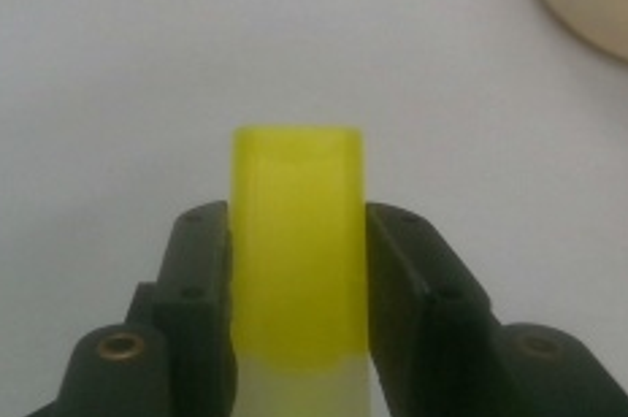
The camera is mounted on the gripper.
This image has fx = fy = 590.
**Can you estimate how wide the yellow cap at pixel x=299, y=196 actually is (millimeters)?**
~21 millimeters

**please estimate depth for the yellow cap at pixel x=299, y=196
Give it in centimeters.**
~9.4 centimeters

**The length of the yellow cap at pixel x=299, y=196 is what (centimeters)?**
~3.8 centimeters

